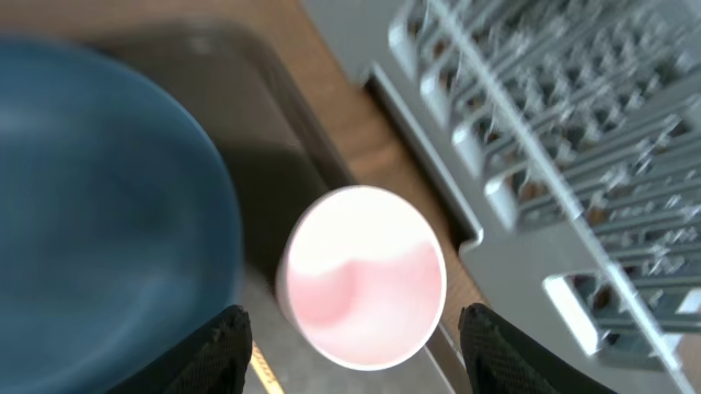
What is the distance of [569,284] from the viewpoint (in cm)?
21.9

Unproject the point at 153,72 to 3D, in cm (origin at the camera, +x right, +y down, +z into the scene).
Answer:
(-13.2, -8.3, 23.3)

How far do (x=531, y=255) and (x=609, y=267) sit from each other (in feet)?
0.139

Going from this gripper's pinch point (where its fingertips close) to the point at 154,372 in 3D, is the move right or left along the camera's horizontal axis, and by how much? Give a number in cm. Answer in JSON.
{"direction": "left", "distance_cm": 3.3}

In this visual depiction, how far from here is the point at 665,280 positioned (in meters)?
0.293

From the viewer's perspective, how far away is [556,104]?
1.167ft

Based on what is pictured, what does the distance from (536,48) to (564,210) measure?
25.3 centimetres

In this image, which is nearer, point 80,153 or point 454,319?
point 80,153

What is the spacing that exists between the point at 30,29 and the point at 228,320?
0.825ft

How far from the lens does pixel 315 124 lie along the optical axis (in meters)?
0.263

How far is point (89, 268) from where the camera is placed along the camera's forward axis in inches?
7.29

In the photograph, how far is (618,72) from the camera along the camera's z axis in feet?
1.349

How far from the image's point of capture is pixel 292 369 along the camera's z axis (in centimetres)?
21.0

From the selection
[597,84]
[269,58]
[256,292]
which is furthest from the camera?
[597,84]

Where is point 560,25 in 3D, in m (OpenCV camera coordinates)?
(0.234, -0.194, 0.398)

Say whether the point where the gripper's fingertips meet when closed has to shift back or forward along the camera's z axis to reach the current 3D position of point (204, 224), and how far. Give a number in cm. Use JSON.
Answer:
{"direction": "forward", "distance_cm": 9.4}

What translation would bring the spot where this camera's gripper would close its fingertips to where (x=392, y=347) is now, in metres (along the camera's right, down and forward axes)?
(0.018, 0.031, 0.057)

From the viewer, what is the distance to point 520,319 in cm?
25.6

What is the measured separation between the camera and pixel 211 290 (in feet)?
0.575

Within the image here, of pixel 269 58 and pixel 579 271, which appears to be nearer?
pixel 579 271

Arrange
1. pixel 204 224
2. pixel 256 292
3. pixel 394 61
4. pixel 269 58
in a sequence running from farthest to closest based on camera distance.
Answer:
pixel 269 58
pixel 394 61
pixel 256 292
pixel 204 224

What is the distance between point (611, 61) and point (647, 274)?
252mm

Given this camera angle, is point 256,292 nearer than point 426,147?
Yes

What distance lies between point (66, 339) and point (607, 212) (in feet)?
1.381

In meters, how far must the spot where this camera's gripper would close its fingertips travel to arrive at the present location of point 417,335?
0.072

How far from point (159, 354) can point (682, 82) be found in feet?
1.945

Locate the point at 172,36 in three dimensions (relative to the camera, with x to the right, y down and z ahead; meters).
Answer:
(-0.124, -0.110, 0.241)
